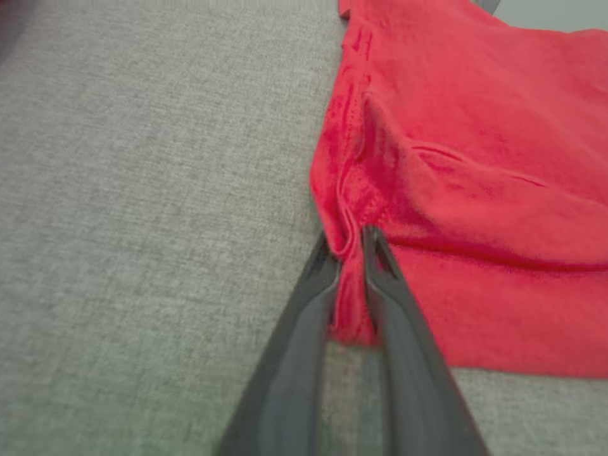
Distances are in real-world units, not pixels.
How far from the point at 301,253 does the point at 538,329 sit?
0.261ft

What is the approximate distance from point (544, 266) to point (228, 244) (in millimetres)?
106

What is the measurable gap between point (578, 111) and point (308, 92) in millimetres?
154

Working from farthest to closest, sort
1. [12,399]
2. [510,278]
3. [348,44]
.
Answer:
[348,44]
[510,278]
[12,399]

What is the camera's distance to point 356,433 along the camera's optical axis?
78 mm

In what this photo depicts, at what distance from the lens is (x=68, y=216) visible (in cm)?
9.8

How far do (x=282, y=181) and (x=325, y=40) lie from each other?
10.2cm

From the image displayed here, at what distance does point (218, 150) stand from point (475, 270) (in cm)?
9.9

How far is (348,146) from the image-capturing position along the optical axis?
0.11 meters

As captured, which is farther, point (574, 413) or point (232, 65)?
point (232, 65)

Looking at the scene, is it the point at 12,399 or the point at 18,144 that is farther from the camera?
the point at 18,144

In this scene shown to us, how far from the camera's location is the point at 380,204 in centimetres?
10.4

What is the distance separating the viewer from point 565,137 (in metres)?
0.13

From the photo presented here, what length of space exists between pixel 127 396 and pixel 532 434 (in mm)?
107

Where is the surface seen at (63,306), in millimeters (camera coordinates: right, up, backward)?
(-62, -20, -87)

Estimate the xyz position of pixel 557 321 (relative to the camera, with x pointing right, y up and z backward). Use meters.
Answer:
(0.082, -0.031, -0.091)

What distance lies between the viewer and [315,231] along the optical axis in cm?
10.3

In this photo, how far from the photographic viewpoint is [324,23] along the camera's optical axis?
17.4 centimetres

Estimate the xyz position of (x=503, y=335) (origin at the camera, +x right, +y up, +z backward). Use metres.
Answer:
(0.062, -0.034, -0.090)

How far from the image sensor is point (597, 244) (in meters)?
0.10

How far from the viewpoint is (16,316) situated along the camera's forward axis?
3.34 inches

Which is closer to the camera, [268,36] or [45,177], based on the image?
[45,177]

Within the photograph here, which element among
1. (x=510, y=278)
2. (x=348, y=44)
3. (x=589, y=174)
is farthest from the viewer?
(x=348, y=44)
